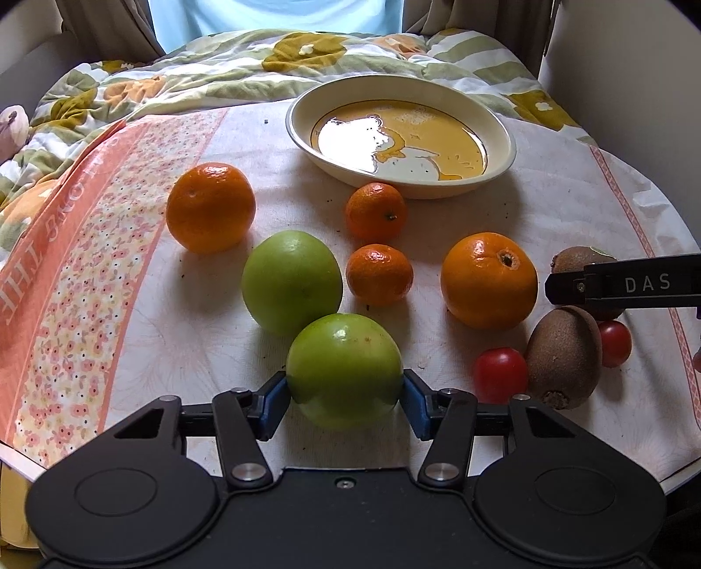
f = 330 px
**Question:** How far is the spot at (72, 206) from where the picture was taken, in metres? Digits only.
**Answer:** 0.249

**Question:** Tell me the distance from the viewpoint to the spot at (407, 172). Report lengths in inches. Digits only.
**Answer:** 9.6

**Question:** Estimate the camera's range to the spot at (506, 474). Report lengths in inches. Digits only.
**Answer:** 2.2

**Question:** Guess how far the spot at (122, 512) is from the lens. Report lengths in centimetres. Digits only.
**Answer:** 4.0

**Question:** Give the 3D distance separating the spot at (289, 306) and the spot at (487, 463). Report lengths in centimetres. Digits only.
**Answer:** 13.0

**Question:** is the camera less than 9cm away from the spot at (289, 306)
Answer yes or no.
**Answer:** No.

